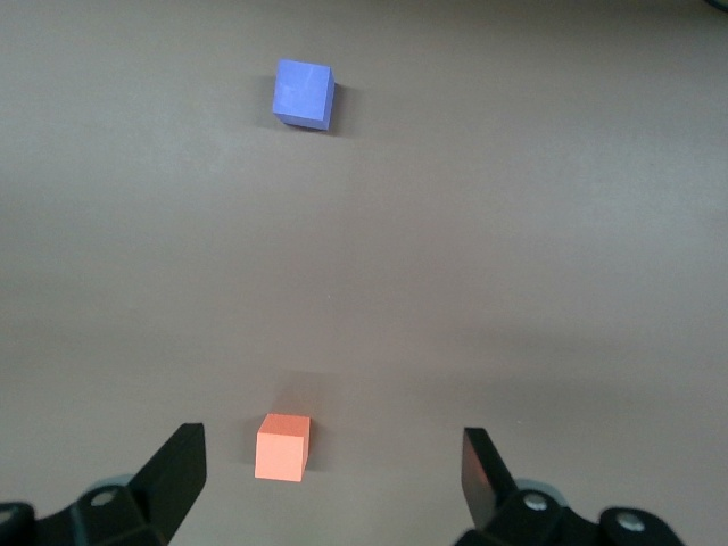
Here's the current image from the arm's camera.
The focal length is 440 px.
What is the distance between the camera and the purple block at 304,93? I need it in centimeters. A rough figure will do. 50 cm.
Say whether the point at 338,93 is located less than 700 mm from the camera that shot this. Yes.
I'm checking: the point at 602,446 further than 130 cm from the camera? No.
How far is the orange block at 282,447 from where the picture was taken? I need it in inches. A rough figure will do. 22 in.
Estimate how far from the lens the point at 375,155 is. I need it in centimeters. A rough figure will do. 57 cm.
